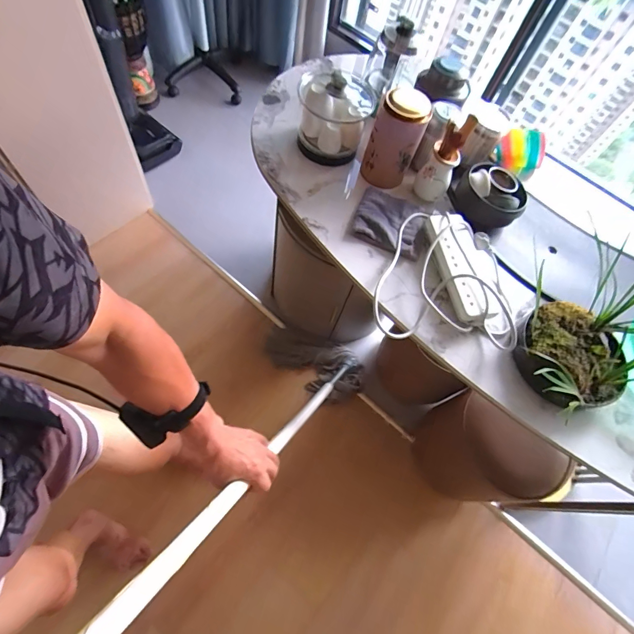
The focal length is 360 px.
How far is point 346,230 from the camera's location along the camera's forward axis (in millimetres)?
736

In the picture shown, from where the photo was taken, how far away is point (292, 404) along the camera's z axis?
1.304 metres

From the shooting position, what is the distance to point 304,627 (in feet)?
3.509

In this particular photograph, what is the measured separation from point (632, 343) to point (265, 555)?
113.3 cm

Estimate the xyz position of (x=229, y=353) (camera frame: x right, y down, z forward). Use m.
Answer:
(-0.322, 0.134, 1.345)

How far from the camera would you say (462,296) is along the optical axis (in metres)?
0.668

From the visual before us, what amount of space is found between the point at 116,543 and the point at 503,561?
115.5 cm

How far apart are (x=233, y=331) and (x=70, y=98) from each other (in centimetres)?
87.4

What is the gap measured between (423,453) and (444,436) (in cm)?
9.7

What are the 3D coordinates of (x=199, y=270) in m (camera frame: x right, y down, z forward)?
(-0.460, -0.182, 1.422)

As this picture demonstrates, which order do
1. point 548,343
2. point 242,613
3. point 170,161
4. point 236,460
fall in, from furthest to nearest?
point 170,161
point 242,613
point 548,343
point 236,460

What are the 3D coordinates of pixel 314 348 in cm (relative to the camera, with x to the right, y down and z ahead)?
(-0.9, 11.7, 134.3)

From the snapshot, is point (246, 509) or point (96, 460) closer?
point (96, 460)

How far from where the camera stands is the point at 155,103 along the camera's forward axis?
170.5cm

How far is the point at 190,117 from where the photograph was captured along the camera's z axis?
170.2cm

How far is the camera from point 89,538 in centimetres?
99.4

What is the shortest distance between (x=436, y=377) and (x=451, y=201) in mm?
744

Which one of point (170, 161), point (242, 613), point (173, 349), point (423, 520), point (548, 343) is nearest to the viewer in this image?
point (173, 349)

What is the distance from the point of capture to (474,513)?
1193 millimetres

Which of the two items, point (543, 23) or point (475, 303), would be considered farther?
point (543, 23)

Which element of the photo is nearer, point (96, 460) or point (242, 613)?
point (96, 460)

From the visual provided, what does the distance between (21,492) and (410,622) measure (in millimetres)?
1178

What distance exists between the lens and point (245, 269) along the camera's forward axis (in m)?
1.678
